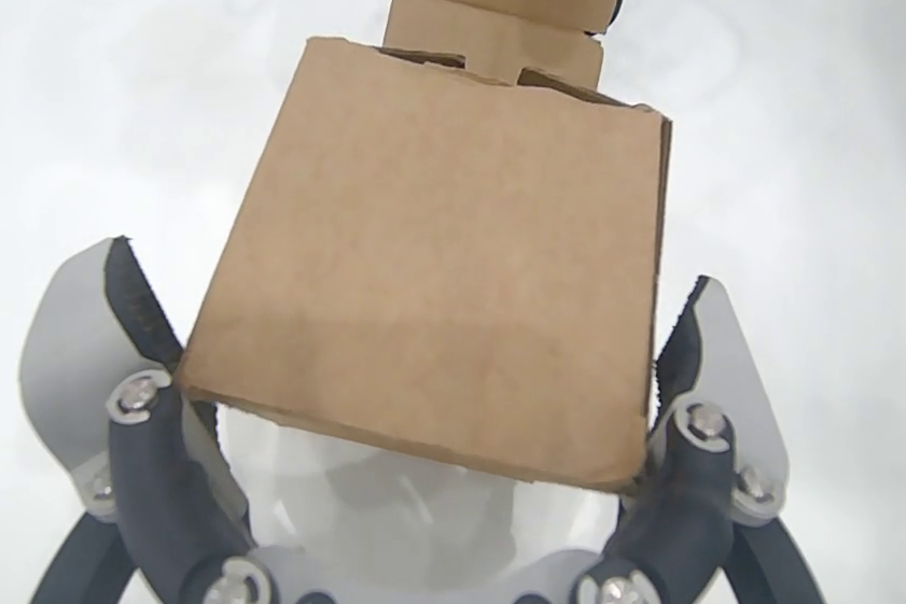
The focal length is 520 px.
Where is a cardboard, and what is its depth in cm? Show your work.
Position in the image: (434, 277)
Endpoints: (248, 190), (655, 286)
Size in the image = sqrt((655 - 248)^2 + (286 - 190)^2) = 418 px
True size ≈ 8.2 cm
Depth = focal length * true size / size in the image = 520 * 8.2 / 418 = 10.2 cm
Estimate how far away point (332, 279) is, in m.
0.10
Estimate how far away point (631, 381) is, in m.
0.09
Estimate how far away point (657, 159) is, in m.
0.11
